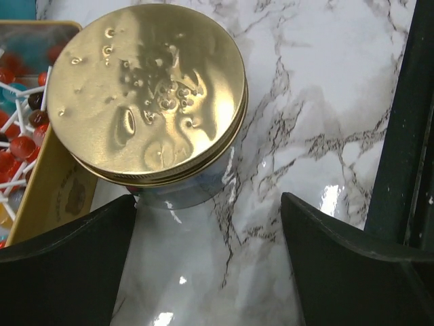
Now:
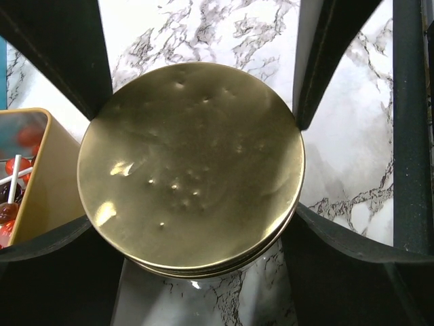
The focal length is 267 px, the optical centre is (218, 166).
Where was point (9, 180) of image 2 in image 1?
[42, 91]
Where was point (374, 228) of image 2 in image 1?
[361, 164]
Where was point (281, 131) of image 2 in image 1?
moved
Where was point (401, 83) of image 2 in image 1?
[417, 40]
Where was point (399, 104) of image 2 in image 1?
[410, 60]
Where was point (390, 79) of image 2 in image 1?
[406, 32]
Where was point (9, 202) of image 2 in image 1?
[42, 110]
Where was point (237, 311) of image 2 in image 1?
[230, 216]
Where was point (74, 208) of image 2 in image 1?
hidden
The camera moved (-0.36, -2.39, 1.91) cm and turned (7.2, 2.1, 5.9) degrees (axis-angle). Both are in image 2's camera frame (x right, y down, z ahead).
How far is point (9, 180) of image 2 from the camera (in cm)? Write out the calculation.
Match in image 1: (42, 91)
Lens distortion: small
Corrected for the turn = (42, 91) rotated by (-7.2, -2.1, -5.9) degrees = (27, 143)
Shift in y = 143 - 180 = -37 px
Pixels from centre = 143 - 166 = -23 px
Depth = (focal length * move down - pixels from centre * move ahead) / shift = (267 * (-2.39) - (-23) * 1.91) / (-37) = (-638.13 - (-43.93)) / (-37) = -594.2 / (-37) = 16.1 cm
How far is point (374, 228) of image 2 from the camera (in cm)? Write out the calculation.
Match in image 1: (361, 164)
Lens distortion: small
Corrected for the turn = (361, 164) rotated by (-7.2, -2.1, -5.9) degrees = (350, 183)
Shift in y = 183 - 228 = -45 px
Pixels from centre = 183 - 166 = 17 px
Depth = (focal length * move down - pixels from centre * move ahead) / shift = (267 * (-2.39) - 17 * 1.91) / (-45) = (-638.13 - 32.47) / (-45) = -670.6 / (-45) = 14.9 cm
